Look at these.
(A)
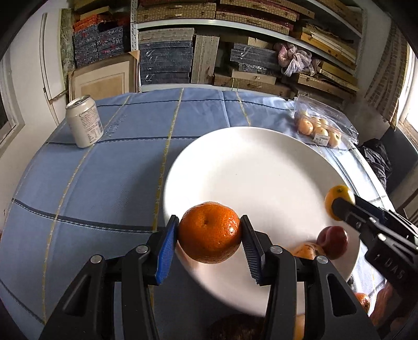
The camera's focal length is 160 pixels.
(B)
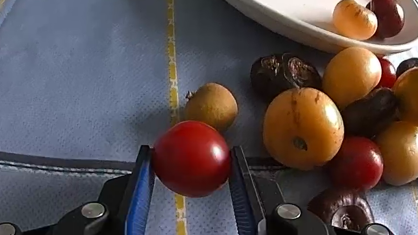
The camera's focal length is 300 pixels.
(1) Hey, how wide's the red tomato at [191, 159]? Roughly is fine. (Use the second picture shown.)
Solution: 1 inch
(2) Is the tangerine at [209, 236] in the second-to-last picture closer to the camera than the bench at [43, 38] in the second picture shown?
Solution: yes
